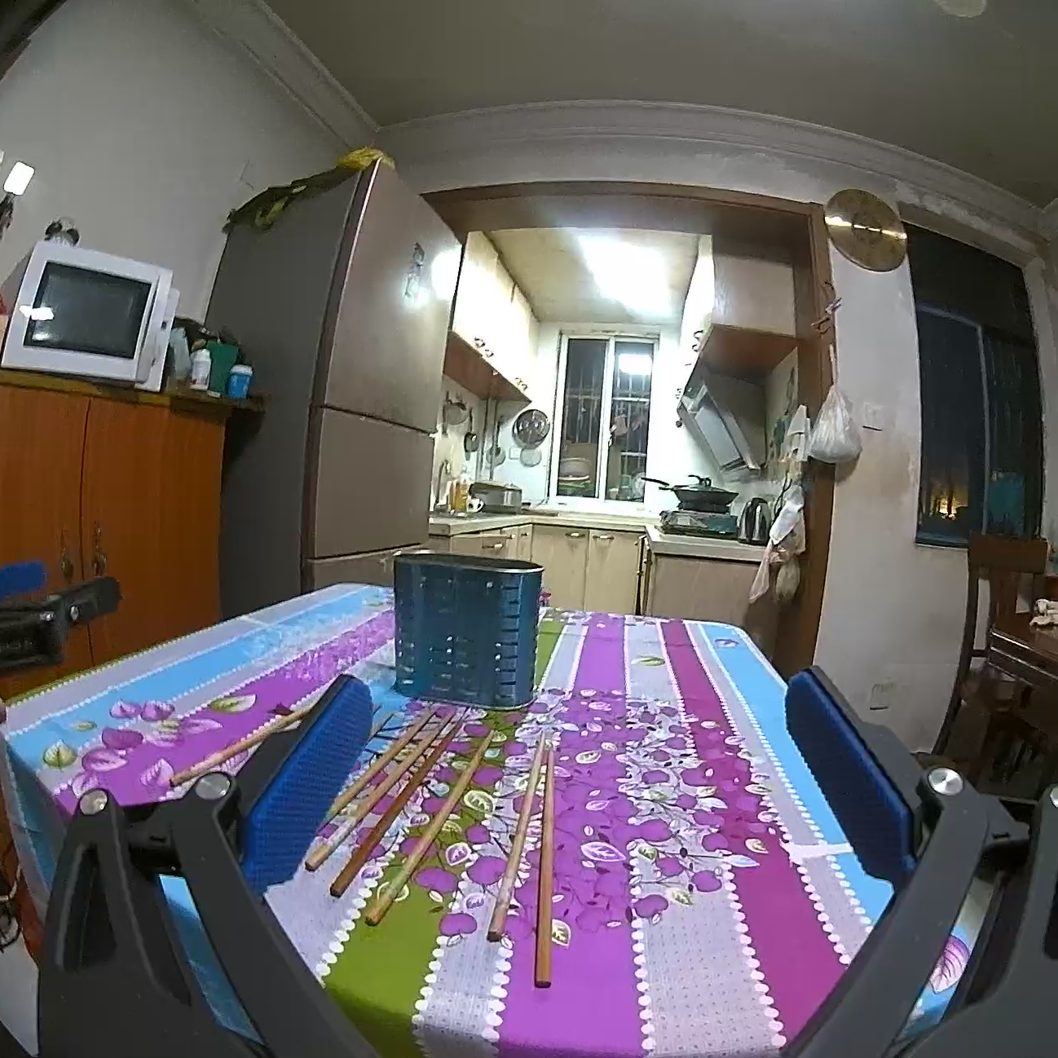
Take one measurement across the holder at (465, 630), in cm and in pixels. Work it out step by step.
Real size ~ 14.3 cm
Opposite edges: (394, 625), (537, 634)
Size in the image = sqrt((537 - 394)**2 + (634 - 625)**2) = 143 px
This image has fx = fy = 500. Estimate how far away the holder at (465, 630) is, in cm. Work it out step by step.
Distance = focal length * real size / size in the image = 500 * 14.3 / 143 = 50.0 cm
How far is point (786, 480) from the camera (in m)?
1.80
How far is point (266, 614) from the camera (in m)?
0.67
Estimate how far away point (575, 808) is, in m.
0.32
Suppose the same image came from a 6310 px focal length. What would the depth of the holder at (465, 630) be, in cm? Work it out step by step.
Distance = focal length * real size / size in the image = 6310 * 14.3 / 143 = 631.0 cm
